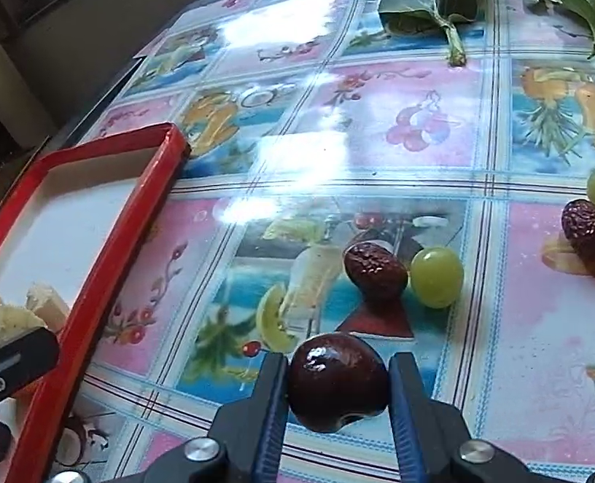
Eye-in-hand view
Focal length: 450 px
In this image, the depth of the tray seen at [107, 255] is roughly 25.4 cm.
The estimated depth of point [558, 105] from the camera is 23.9 cm.
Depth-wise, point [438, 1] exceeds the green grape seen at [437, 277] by 17.6 cm.
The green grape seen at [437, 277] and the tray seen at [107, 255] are 18.8 cm apart.
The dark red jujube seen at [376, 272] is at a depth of 19.0 cm.
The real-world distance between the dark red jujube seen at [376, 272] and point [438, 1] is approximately 30.0 cm.
